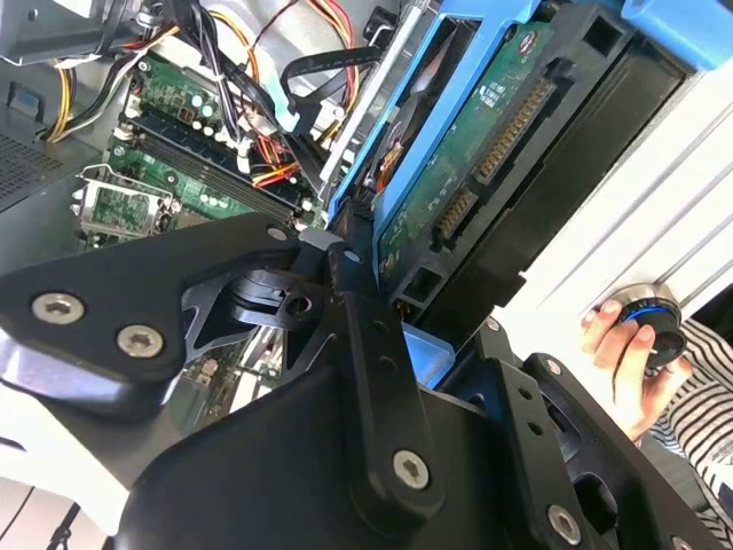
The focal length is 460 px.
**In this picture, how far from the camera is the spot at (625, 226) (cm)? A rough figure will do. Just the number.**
40

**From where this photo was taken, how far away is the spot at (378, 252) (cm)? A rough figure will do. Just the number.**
13

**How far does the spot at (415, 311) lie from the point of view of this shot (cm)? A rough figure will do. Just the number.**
11

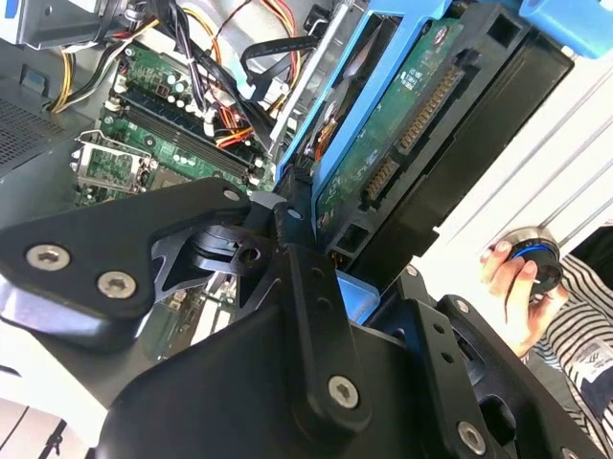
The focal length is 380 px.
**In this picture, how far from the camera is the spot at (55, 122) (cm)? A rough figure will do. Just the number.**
35

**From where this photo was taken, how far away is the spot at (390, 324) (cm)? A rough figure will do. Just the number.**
11

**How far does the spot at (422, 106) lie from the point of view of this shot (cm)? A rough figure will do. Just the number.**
9

